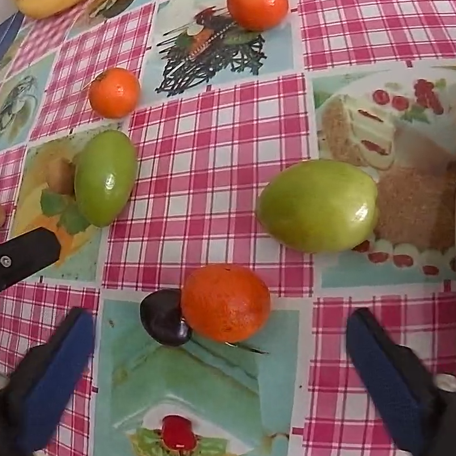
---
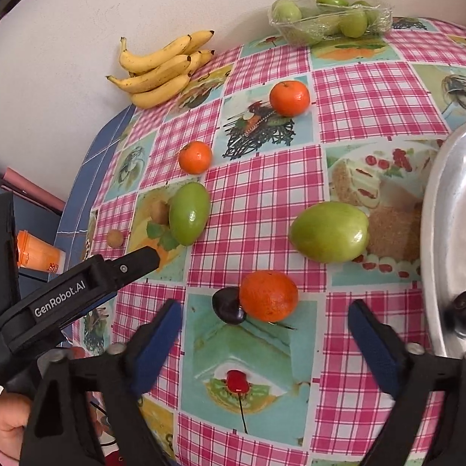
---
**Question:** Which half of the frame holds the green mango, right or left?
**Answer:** right

